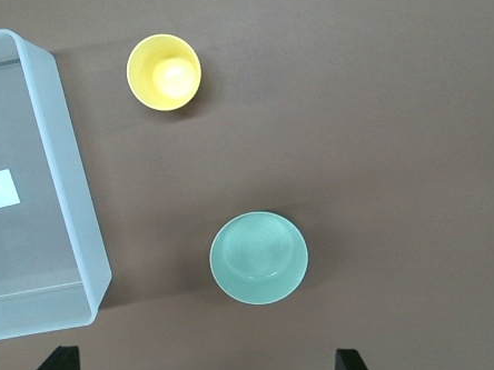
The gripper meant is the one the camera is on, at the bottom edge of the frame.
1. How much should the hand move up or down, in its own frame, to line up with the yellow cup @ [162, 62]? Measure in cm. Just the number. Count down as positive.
-18.6
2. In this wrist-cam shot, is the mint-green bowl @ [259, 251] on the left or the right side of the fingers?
right
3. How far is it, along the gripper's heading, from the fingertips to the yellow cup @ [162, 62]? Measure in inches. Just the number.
14.5
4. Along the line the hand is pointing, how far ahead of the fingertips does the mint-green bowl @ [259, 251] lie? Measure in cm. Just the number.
40.7
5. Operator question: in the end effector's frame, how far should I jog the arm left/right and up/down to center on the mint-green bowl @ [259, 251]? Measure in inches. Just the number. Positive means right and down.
[1.6, 2.1]
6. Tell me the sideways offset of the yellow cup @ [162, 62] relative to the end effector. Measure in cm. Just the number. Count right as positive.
-7.9
